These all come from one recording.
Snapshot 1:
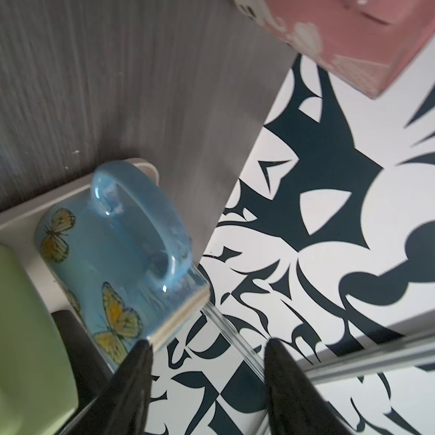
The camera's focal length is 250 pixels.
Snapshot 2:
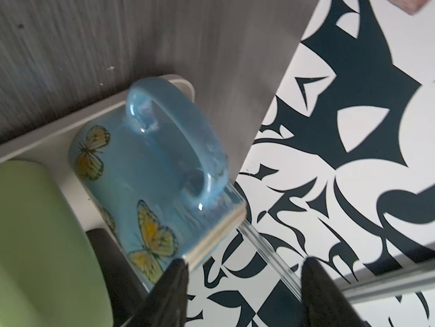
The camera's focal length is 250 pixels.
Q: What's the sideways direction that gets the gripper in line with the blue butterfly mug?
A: left
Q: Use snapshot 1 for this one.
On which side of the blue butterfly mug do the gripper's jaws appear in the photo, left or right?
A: right
